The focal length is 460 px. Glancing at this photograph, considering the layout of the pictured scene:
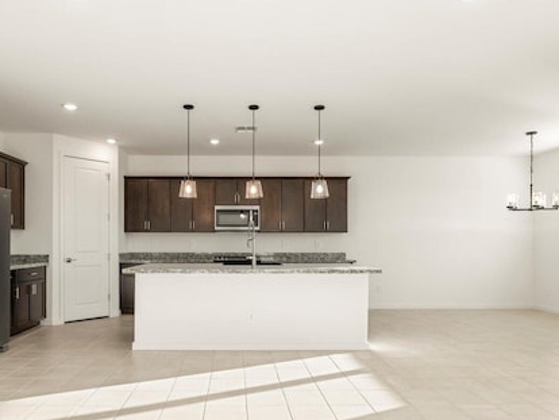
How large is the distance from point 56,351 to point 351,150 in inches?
213

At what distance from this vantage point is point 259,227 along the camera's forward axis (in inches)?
302

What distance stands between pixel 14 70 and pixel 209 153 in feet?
13.2

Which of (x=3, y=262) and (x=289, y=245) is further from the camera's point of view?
(x=289, y=245)

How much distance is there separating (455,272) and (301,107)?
4.72 meters

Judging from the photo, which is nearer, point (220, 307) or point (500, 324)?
point (220, 307)

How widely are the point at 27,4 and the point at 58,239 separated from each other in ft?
13.4

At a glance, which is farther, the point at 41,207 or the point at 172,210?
the point at 172,210

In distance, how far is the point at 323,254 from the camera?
8114 millimetres

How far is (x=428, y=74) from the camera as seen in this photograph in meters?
4.48

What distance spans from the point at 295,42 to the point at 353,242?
5.08 meters

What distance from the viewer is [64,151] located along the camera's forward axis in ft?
21.5

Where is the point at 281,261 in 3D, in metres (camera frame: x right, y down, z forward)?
(0.02, 0.89, 7.90)

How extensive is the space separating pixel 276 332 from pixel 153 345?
1358 mm

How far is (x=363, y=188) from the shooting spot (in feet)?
27.5

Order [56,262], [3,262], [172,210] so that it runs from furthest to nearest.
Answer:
[172,210] > [56,262] > [3,262]

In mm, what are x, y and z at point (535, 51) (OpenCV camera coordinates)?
(2029, -1244, 4030)

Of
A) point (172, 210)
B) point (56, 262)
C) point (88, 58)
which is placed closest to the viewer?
point (88, 58)

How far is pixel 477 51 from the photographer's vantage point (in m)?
4.00

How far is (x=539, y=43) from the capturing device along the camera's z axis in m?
3.87

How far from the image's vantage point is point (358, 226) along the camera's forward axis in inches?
328

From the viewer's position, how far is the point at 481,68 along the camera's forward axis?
14.3ft

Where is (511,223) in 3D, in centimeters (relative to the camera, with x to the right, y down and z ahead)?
(405, 27, 856)
